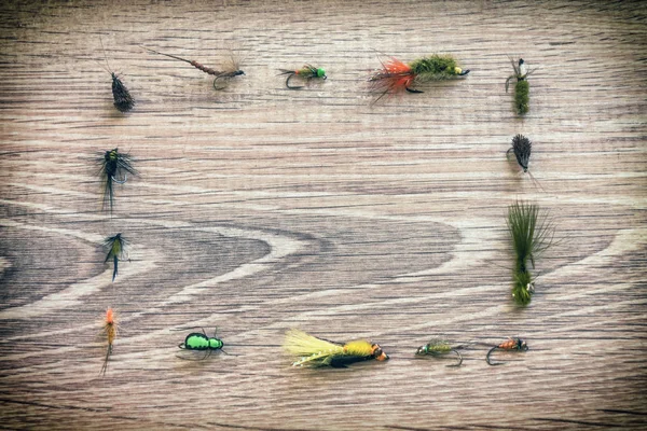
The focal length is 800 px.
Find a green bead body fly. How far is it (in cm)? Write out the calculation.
Location: (202, 343)
Opposite edges: (180, 343), (223, 345)
Span in the image = √((223 - 180)² + (345 - 343)²) = 43 px
Actual span ≈ 1.7 cm
Depth = focal length × actual span / span in the image = 800 × 1.7 / 43 = 31.6 cm
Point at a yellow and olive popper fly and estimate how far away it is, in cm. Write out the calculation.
Location: (329, 350)
Opposite edges: (284, 347), (387, 356)
Span in the image = √((387 - 284)² + (356 - 347)²) = 103 px
Actual span ≈ 4.0 cm
Depth = focal length × actual span / span in the image = 800 × 4.0 / 103 = 31.1 cm
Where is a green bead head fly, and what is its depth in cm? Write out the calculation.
Location: (527, 245)
Opposite edges: (522, 305), (531, 204)
Span in the image = √((531 - 522)² + (305 - 204)²) = 101 px
Actual span ≈ 4.0 cm
Depth = focal length × actual span / span in the image = 800 × 4.0 / 101 = 31.7 cm
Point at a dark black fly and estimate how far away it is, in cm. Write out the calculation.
Location: (114, 174)
Opposite edges: (106, 209), (118, 150)
Span in the image = √((118 - 106)² + (209 - 150)²) = 60 px
Actual span ≈ 2.4 cm
Depth = focal length × actual span / span in the image = 800 × 2.4 / 60 = 32.0 cm
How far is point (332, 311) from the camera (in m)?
0.314
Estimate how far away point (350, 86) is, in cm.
33.0
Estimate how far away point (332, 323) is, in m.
0.313
